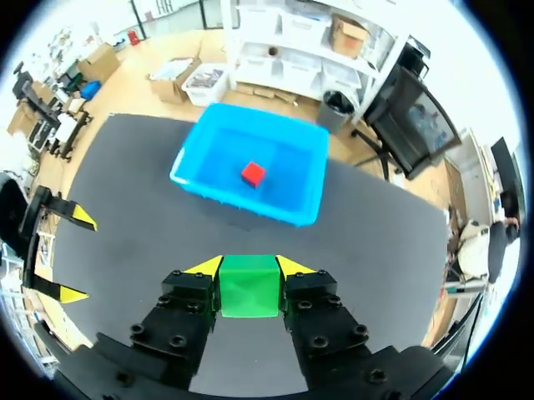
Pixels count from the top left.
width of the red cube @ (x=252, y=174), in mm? 35 mm
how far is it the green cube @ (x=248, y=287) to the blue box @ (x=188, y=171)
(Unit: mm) 249 mm
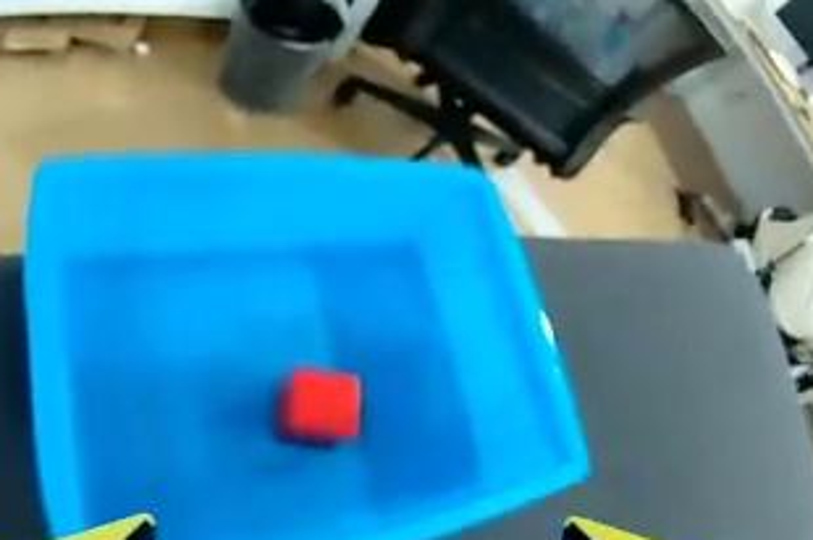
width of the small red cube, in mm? 37 mm
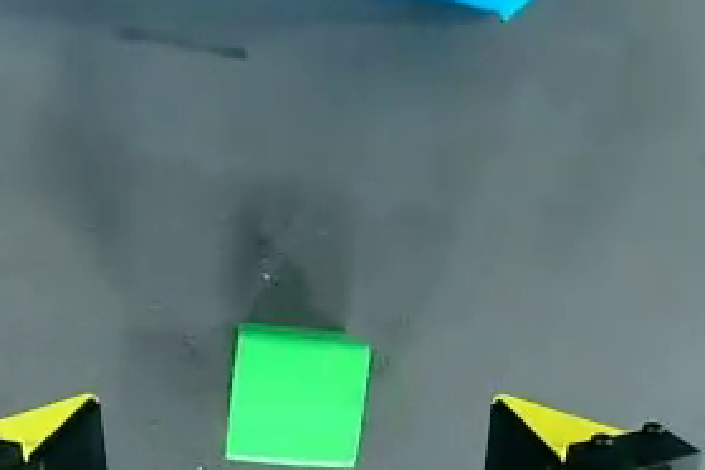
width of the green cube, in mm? 28 mm
